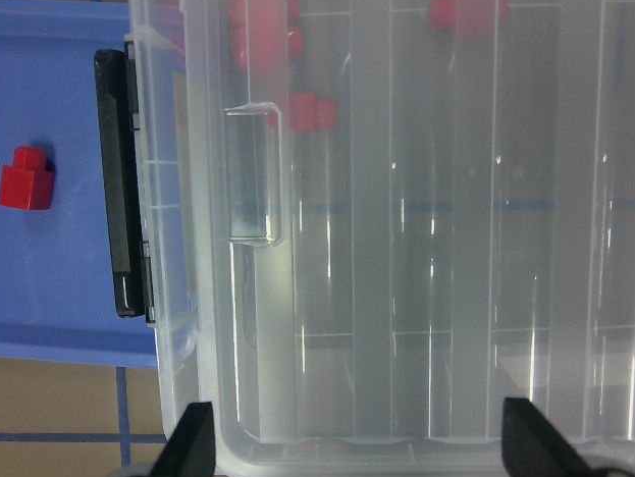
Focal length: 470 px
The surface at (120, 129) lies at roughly 31.0 cm from the camera.
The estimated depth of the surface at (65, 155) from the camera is 46.1 cm.
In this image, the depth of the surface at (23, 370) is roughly 48.9 cm.
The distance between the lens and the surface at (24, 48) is 44.9 cm.
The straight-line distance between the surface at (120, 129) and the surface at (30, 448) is 39.4 cm.
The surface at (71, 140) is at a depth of 45.9 cm.
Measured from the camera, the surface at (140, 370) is 48.5 cm away.
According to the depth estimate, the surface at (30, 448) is 50.1 cm from the camera.
